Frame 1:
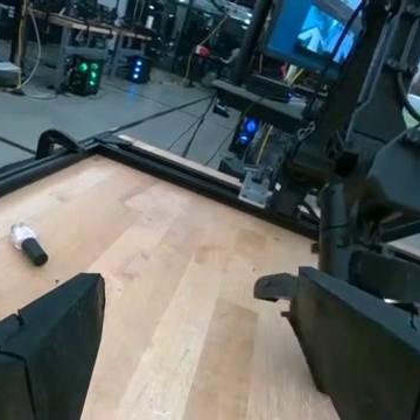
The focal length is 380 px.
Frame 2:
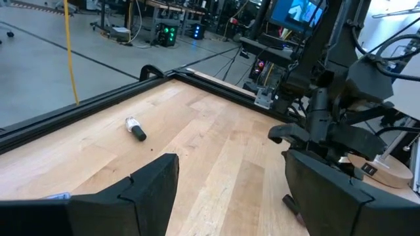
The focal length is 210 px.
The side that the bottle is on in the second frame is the left.
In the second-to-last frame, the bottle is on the left.
